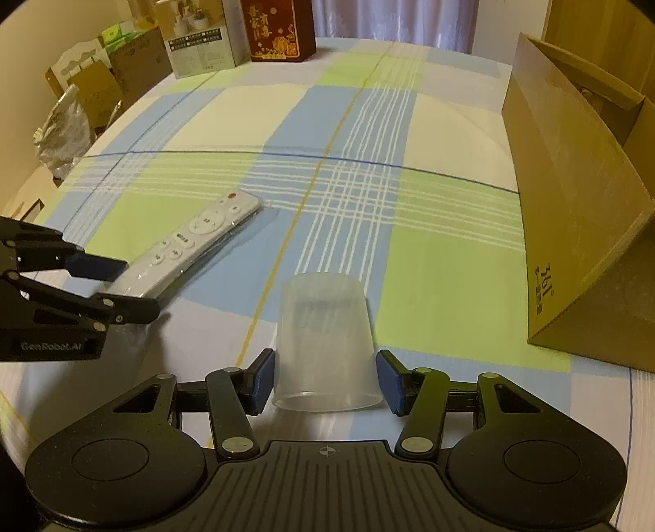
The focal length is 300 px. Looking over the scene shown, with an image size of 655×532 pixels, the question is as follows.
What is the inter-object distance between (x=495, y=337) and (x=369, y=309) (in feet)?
0.284

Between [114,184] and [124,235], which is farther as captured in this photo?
[114,184]

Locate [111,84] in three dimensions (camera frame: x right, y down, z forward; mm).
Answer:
(-780, -725, 730)

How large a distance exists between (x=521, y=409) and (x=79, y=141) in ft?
4.295

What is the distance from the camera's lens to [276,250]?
0.729ft

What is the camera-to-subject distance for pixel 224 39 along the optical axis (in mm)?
385

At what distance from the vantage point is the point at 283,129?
30.9 centimetres

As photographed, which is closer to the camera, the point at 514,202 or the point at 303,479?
the point at 303,479

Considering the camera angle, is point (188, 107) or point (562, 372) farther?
point (188, 107)

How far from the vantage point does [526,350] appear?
16.9cm

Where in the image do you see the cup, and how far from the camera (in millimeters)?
[325, 343], 132 millimeters

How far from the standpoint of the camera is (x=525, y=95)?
21.7cm

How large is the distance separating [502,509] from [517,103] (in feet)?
1.205

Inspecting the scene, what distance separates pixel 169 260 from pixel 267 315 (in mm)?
83

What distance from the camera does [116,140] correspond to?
1.176 ft

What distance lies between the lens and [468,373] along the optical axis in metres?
0.166

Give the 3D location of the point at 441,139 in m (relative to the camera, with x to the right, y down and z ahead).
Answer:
(0.123, -0.154, 0.285)

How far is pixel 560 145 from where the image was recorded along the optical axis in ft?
0.486

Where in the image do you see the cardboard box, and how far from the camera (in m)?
(573, 213), 0.131 m
